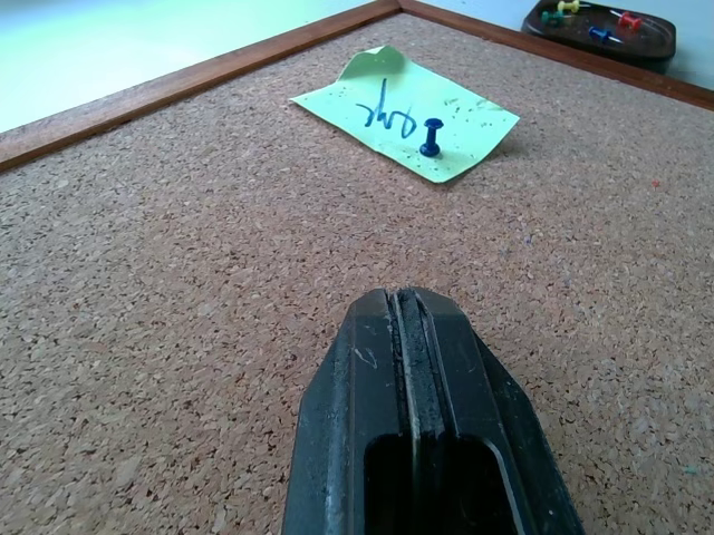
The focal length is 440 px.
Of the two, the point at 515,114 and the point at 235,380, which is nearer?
the point at 235,380

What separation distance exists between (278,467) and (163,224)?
3.13 inches

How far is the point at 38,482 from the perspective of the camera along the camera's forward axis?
8.0 centimetres

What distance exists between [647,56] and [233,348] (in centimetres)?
28.3

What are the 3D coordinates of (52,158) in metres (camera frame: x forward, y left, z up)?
(0.145, 0.103, 0.038)

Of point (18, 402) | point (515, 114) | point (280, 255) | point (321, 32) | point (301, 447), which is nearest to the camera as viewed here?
point (301, 447)

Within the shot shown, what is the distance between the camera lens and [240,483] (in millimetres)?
83

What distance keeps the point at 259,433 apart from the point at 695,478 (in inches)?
3.54

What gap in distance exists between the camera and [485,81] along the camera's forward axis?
0.209 metres

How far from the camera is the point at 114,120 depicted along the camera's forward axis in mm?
161

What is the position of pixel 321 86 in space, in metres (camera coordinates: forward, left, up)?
(0.193, 0.016, 0.082)

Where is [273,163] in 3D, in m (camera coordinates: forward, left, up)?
(0.152, 0.029, 0.037)

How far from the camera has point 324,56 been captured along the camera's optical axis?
0.707 ft

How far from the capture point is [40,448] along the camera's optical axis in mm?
84

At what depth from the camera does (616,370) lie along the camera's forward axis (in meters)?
0.105

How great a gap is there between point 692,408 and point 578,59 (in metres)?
0.201

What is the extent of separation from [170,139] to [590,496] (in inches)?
6.43

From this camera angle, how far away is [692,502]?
0.085 m

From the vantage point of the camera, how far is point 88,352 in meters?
0.099

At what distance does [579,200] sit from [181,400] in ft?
0.451

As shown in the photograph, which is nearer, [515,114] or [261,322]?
[261,322]

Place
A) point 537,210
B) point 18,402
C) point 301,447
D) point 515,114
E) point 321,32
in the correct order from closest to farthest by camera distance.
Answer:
point 301,447
point 18,402
point 537,210
point 515,114
point 321,32

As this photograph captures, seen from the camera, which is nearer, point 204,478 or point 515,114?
point 204,478
